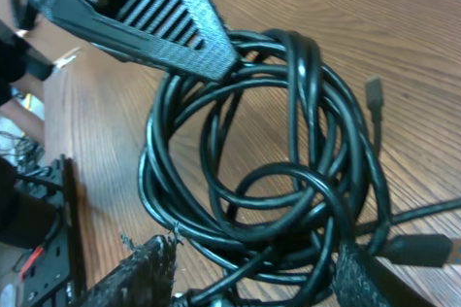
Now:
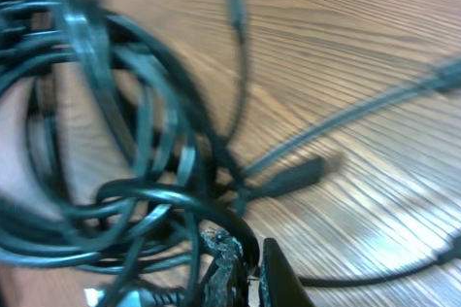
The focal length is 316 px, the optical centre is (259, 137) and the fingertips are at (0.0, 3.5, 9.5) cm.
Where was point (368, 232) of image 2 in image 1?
[457, 299]
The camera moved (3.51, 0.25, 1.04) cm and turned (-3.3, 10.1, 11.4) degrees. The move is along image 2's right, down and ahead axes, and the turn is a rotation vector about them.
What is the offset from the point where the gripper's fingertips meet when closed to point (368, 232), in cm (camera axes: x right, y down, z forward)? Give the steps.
Same point in image 1: (457, 299)
Lens distortion: small
Without the rotation = (457, 299) rotated by (3.3, -10.1, -11.4) degrees = (406, 231)
Shift in x = 406 − 368 = 38 px
Pixels from centre = 406 − 259 = 147 px
Depth = (focal length × move right − pixels from centre × move ahead) ÷ shift = (316 × 3.51 − 147 × 1.04) ÷ 38 = (1109.16 − 152.88) ÷ 38 = 956.28 ÷ 38 = 25.2 cm
Right of the camera ≈ 8.8 cm
Down from the camera ≈ 7.7 cm
Offset = (right, down, depth) − fingertips = (8.8, 7.7, 25.2) − (0.0, 3.5, 9.5) = (8.8, 4.2, 15.7) cm
Between the fingers? no
